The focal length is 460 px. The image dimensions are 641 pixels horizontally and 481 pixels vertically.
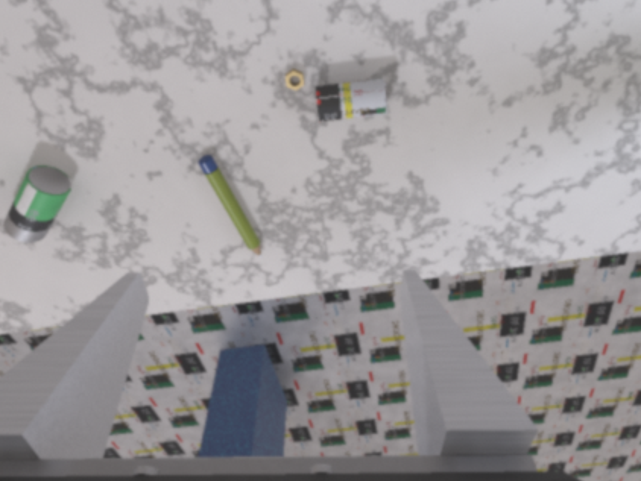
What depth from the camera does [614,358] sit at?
159.1cm

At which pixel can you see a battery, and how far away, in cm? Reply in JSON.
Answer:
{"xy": [351, 99], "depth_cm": 32.0}

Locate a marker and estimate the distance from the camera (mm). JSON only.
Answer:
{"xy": [230, 202], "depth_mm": 395}

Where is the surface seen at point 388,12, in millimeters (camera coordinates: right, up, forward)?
(46, 156, 305)

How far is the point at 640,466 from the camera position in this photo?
2117 millimetres

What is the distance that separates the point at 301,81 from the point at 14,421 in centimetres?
28.1

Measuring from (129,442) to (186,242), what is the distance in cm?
179.3

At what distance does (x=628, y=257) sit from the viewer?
1.281 meters

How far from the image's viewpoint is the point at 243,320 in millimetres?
1449

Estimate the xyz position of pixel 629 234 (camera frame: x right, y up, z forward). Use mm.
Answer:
(296, 6, 435)

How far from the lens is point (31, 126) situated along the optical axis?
1.187ft

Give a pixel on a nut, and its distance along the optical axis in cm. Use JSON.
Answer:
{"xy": [295, 73], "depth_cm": 32.6}

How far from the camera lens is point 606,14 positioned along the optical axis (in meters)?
0.304

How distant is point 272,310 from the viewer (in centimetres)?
141.8

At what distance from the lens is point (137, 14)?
30.7 cm
